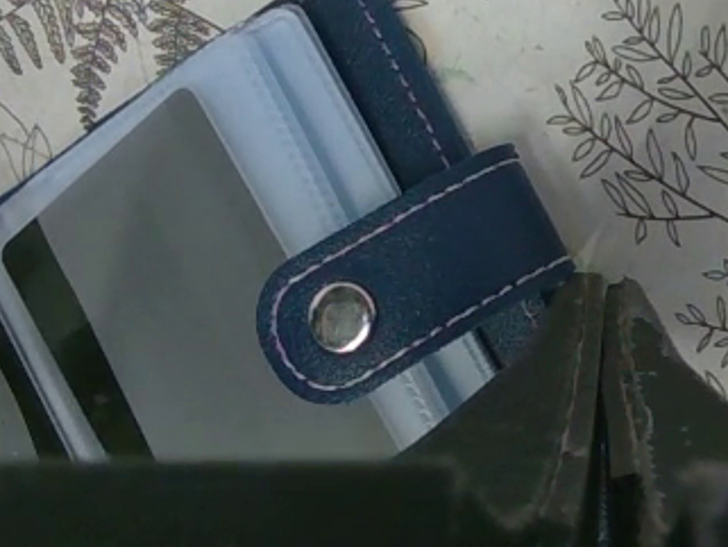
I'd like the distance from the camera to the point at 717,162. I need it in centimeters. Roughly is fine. ~14 centimeters
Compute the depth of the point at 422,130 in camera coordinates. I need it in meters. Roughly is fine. ~0.15 meters
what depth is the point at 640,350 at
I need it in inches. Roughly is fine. ~4 inches
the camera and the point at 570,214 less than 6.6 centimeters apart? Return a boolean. false
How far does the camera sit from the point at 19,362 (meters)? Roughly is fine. ~0.19 meters
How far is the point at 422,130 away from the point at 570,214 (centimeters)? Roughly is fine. ~3 centimeters
